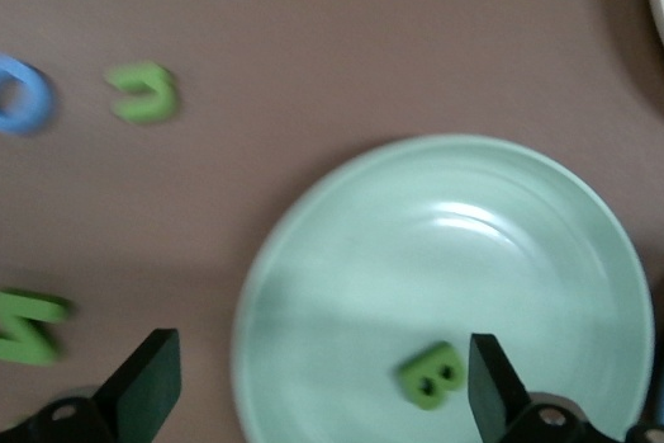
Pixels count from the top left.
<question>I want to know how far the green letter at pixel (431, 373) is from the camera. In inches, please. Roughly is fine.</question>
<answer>9 in</answer>
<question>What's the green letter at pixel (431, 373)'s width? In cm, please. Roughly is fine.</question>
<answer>3 cm</answer>
